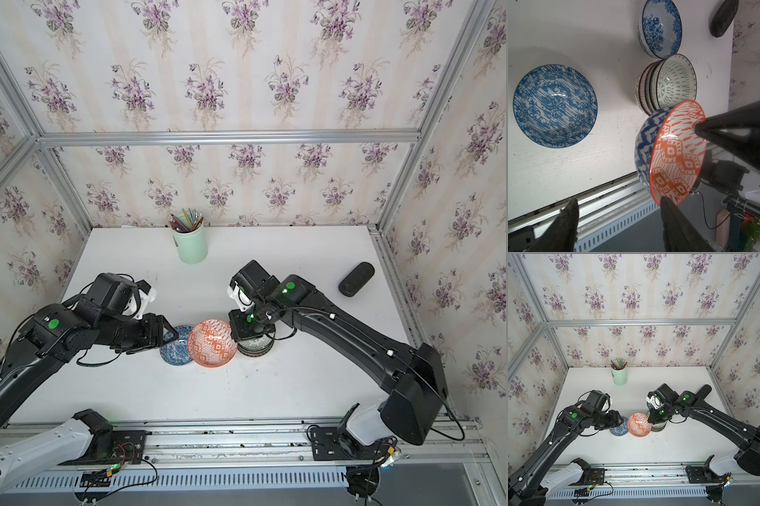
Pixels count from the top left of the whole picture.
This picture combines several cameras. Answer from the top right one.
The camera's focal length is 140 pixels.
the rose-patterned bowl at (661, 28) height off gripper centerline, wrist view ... 5 in up
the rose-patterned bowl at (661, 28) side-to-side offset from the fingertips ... 4 in right
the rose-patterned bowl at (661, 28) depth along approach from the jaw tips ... 14 in
